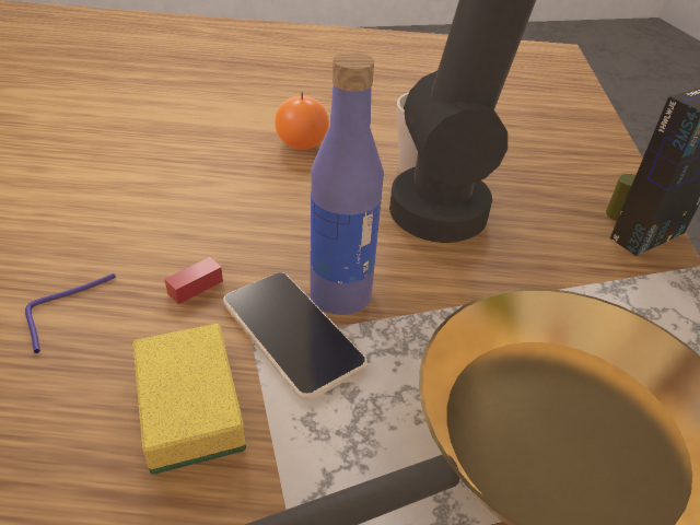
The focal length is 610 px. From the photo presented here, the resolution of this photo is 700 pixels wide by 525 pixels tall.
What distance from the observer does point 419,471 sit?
39.0 centimetres

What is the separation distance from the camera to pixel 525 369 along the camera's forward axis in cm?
51.9

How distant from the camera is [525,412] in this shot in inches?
19.08

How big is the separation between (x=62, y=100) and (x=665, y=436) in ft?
2.788

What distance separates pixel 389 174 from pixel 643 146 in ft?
7.072

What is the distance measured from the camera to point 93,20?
43.78 inches

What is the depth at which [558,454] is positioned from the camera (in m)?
0.457

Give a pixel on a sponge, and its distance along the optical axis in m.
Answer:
(186,398), 0.446 m

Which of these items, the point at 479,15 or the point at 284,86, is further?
the point at 284,86

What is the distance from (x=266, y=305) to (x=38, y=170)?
37.2 centimetres

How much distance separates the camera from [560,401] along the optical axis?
49.5 cm

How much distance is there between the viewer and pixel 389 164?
0.775m

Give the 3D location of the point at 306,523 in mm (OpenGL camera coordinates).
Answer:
(-25, -149, -346)

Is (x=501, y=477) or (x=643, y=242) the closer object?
(x=501, y=477)

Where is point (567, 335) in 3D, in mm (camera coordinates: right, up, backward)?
(194, -65, -541)

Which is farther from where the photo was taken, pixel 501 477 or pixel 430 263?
pixel 430 263

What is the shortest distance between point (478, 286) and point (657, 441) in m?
0.209

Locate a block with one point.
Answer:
(194,280)

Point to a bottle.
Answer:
(346, 194)

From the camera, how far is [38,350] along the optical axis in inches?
20.24
